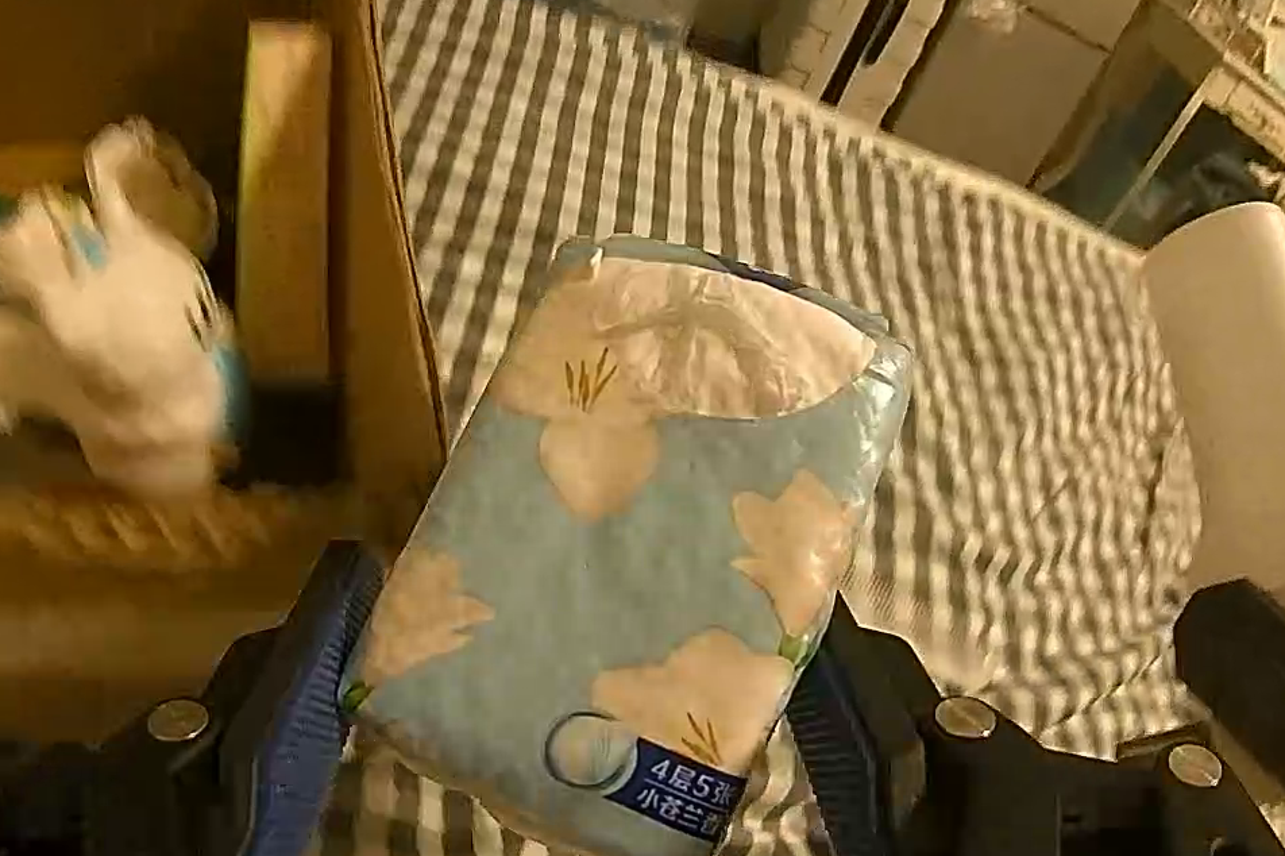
1. Work out the camera-relative left/right, up/down and forward/back move that takes the flat yellow-green pack at pixel (285, 195) to the spot where the blue floral tissue pack at pixel (643, 519) is.
(a) 8.4 cm to the right, 6.0 cm down, 11.8 cm back
(b) 8.4 cm to the right, 6.0 cm up, 11.8 cm back
(c) 8.4 cm to the left, 6.0 cm down, 11.8 cm back
(d) 8.4 cm to the left, 6.0 cm up, 11.8 cm back
(a) 8.4 cm to the right, 6.0 cm down, 11.8 cm back
2. Does the blue floral tissue pack at pixel (643, 519) have a width below 2 cm?
(a) Yes
(b) No
(b) No
